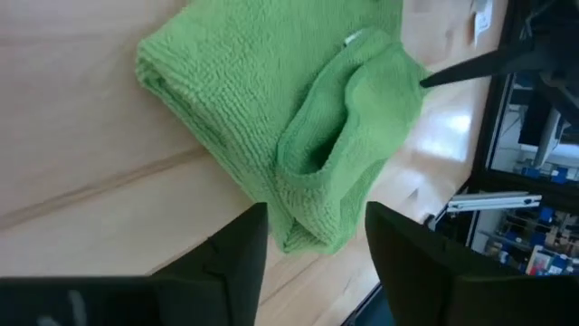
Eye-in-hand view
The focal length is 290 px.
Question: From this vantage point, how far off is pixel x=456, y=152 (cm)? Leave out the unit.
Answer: 43.3

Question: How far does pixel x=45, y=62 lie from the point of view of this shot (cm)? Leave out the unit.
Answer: 8.7

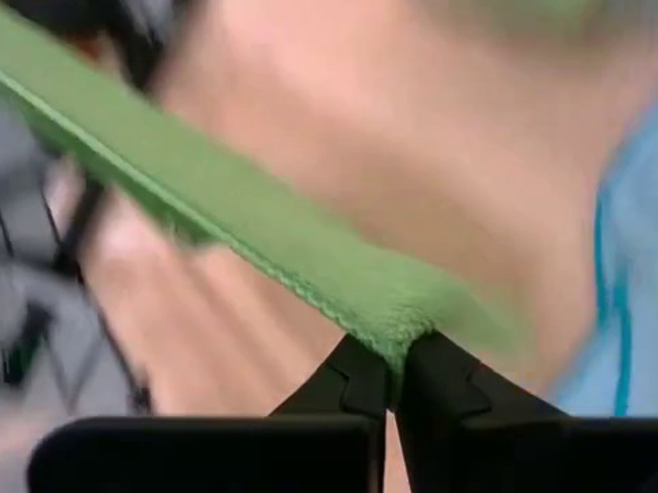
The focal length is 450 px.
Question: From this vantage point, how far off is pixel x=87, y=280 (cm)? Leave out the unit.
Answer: 68.8

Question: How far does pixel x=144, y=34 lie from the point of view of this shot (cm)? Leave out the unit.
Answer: 59.3

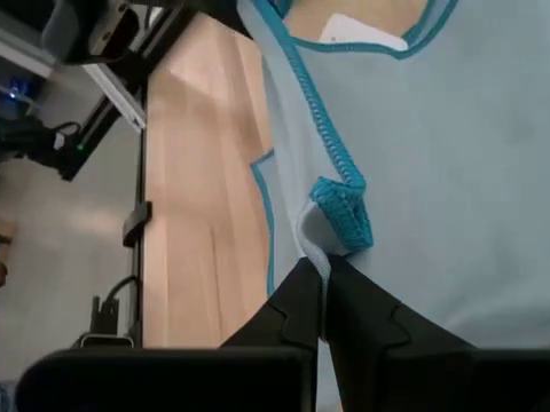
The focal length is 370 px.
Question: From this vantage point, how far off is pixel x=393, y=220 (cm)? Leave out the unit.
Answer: 19.5

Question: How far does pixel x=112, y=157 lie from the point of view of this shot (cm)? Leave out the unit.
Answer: 59.3

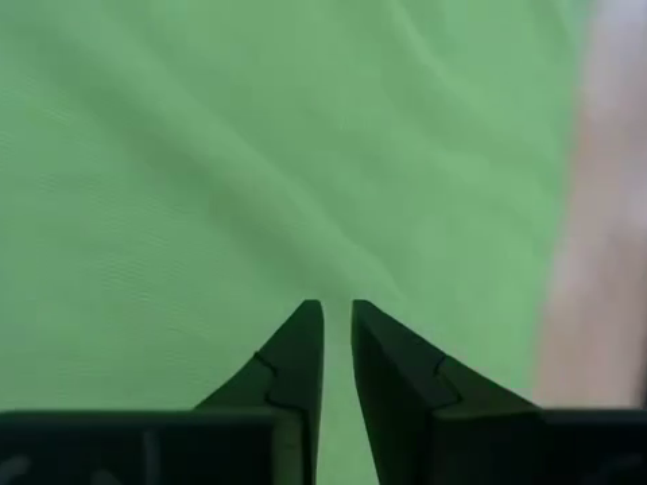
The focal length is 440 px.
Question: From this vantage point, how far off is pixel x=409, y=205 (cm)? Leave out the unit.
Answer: 19.5

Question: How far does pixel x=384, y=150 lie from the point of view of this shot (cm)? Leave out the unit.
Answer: 19.1

